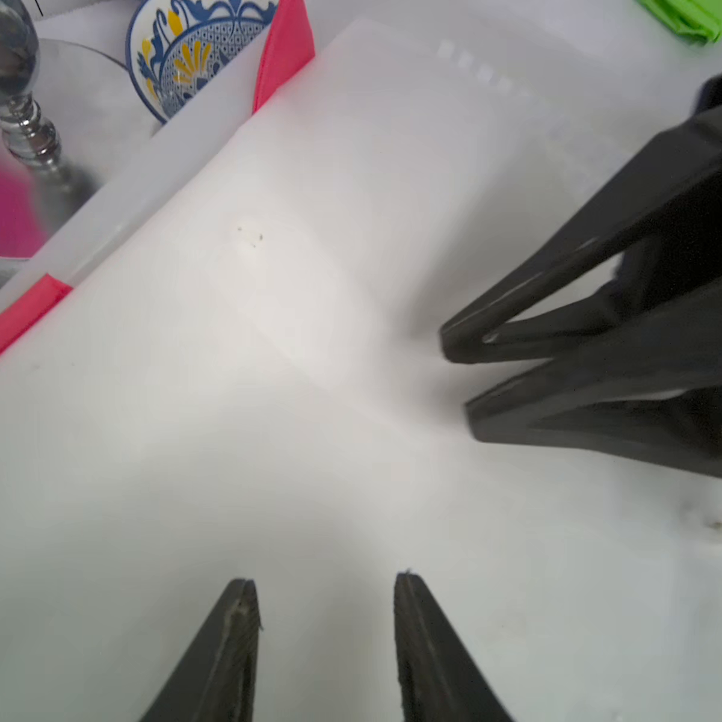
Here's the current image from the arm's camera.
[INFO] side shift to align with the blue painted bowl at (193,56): 6.6 centimetres left
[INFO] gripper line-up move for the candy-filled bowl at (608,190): Not in view
